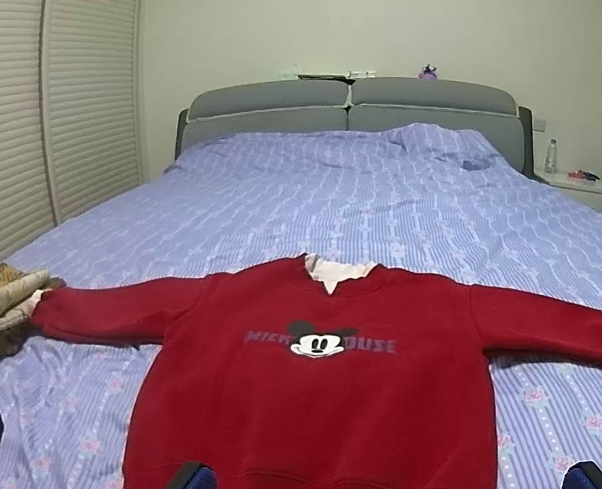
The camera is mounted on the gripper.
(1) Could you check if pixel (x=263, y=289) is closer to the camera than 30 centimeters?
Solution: no
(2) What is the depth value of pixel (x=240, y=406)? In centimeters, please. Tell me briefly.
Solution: Seen from the camera, pixel (x=240, y=406) lies at a depth of 36.6 centimeters.
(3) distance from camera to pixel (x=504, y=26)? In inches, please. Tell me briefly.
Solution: From the lens, pixel (x=504, y=26) is about 77.7 inches away.
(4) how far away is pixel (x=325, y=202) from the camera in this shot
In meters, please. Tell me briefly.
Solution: From where the picture was taken, pixel (x=325, y=202) is about 0.975 meters away.
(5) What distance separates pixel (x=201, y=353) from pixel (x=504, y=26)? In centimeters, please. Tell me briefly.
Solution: Pixel (x=201, y=353) and pixel (x=504, y=26) are 240.4 centimeters apart.
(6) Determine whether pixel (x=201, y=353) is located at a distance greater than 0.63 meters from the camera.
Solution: no
